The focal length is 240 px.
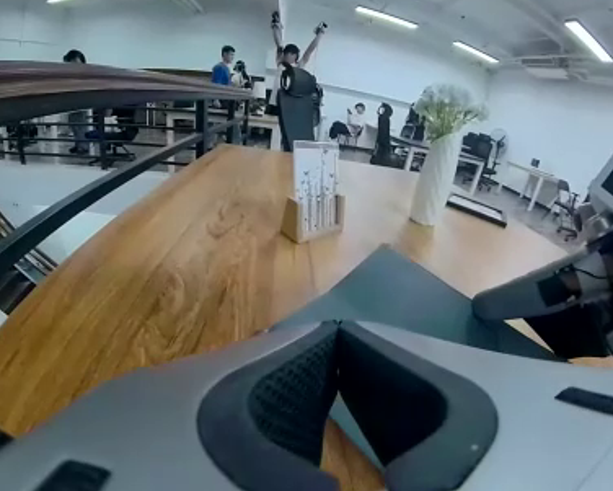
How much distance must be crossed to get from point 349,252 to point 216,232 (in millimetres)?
197

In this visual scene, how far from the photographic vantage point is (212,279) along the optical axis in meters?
0.27

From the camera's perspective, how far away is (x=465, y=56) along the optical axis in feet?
13.70

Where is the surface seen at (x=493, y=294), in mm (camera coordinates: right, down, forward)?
(146, 44, 165)

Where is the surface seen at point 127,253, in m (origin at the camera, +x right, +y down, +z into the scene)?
(-0.219, 0.016, 0.274)

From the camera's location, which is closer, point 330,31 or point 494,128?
point 330,31

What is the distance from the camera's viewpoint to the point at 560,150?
11.494 ft

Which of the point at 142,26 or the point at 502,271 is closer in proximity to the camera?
the point at 502,271

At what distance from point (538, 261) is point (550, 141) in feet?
20.88

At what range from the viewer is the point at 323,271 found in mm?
315

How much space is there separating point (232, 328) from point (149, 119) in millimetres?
3539

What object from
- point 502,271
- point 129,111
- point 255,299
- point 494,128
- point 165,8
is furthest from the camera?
point 494,128

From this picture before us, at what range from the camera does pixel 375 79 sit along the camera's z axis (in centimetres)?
453.3

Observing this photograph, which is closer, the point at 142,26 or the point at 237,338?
the point at 237,338

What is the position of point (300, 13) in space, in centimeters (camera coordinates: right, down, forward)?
(-24.8, -478.1, 379.5)

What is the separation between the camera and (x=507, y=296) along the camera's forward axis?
0.15 metres

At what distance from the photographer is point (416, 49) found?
417.4 cm

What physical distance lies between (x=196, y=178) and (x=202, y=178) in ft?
0.05

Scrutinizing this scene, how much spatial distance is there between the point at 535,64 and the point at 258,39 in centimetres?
618.1

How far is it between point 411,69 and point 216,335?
20.800 ft

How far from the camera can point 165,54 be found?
3.89 meters

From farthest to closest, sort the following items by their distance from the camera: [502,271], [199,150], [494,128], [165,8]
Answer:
[494,128]
[165,8]
[199,150]
[502,271]

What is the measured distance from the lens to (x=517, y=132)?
14.262 ft
